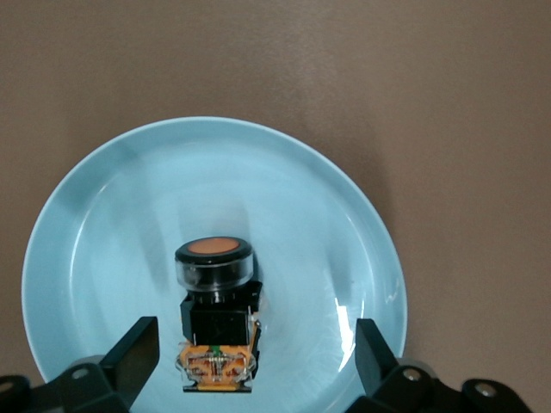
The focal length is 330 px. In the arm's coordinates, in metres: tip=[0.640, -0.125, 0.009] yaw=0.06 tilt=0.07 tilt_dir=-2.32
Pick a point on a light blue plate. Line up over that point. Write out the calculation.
Light blue plate: pixel (176, 181)
Spot straight below the gripper: (257, 336)
Error right in the picture ≈ -0.038 m
Error up in the picture ≈ 0.076 m
Picture right, in the arm's axes = (cos(yaw), sin(yaw)) = (cos(0.06), sin(0.06)) = (0.998, 0.060)
Picture up, in the arm's axes = (-sin(yaw), cos(yaw)) = (-0.060, 0.998)
Move = error right · picture right + error up · picture up = -0.038 · (0.998, 0.060) + 0.076 · (-0.060, 0.998) = (-0.042, 0.074) m
New position = tip + move = (0.640, -0.125) + (-0.042, 0.074) = (0.598, -0.051) m
Distance to move = √((-0.042)² + 0.074²) = 0.085 m
Lined up already (within 0.02 m)? 0.085 ≥ 0.02, so no
